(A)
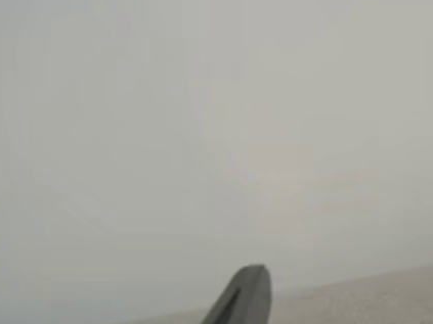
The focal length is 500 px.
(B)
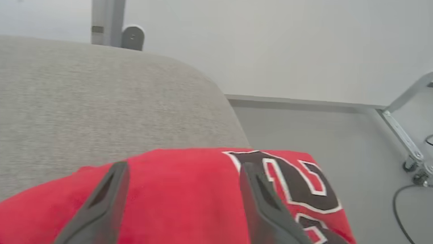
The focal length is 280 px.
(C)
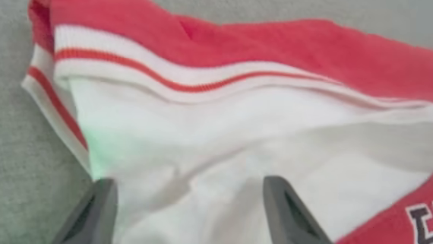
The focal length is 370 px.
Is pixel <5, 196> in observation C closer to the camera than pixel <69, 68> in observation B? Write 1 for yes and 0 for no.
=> 1
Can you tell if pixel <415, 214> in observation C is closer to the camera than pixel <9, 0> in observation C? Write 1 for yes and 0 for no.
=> 0
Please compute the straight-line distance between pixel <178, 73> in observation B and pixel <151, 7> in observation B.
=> 23.1 cm
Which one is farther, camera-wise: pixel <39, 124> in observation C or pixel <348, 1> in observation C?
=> pixel <348, 1> in observation C
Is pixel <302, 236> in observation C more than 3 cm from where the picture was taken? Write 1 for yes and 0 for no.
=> 1
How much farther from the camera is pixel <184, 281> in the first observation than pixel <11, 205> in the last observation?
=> 36.9 cm
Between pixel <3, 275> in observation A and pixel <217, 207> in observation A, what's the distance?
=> 16.9 cm
